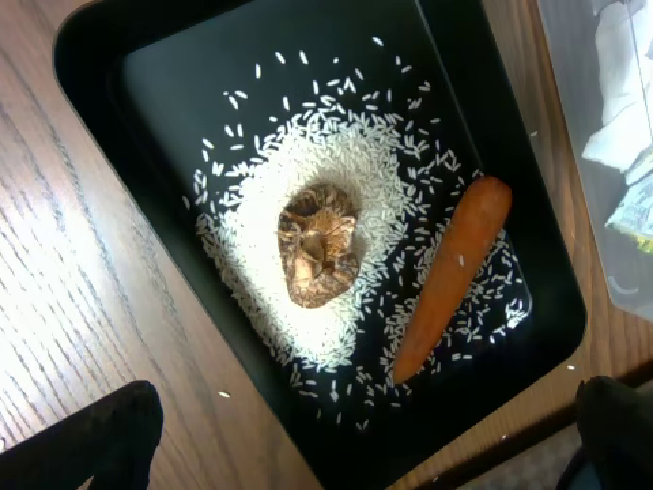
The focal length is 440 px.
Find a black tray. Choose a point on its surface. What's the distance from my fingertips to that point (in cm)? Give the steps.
Where the fingertips would meet: at (365, 402), depth ≈ 9.5 cm
Black tray: at (165, 82), depth ≈ 21.3 cm
Ahead = object depth - fingertip depth = 21.3 - 9.5 = 11.8 cm
Right of the fingertips ≈ -9.8 cm
Down from the fingertips ≈ -11.3 cm
Total distance = sqrt(ahead^2 + right^2 + down^2) = sqrt(11.8^2 + (-9.8)^2 + (-11.3)^2) = 19.1 cm
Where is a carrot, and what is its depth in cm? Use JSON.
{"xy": [446, 278], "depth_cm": 25.6}
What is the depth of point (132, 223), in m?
0.221
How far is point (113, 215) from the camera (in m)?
0.217
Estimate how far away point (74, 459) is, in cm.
6.8
